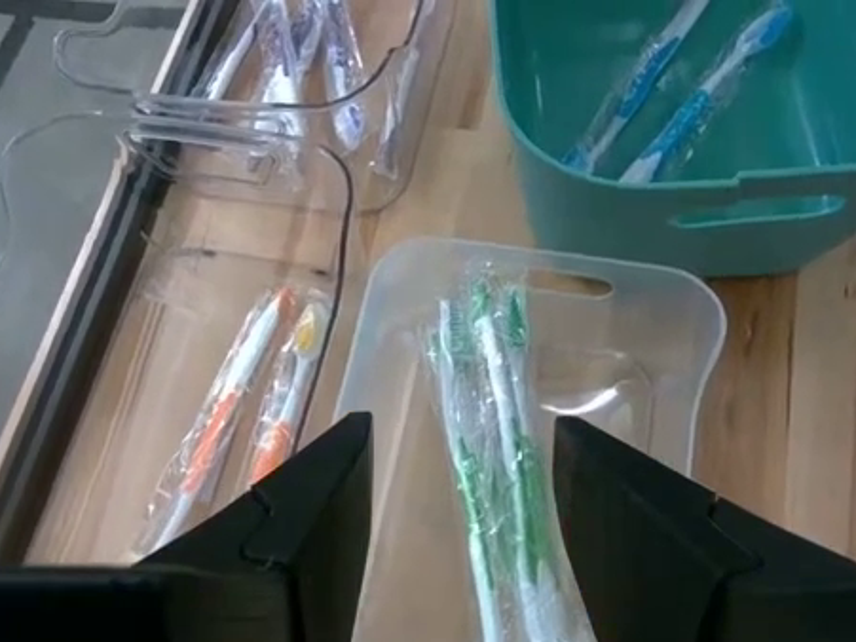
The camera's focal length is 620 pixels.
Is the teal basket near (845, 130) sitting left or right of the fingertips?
right
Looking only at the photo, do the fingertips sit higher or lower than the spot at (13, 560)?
higher
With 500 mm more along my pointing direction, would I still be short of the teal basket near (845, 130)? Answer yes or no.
no
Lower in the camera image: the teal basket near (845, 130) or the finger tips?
the finger tips
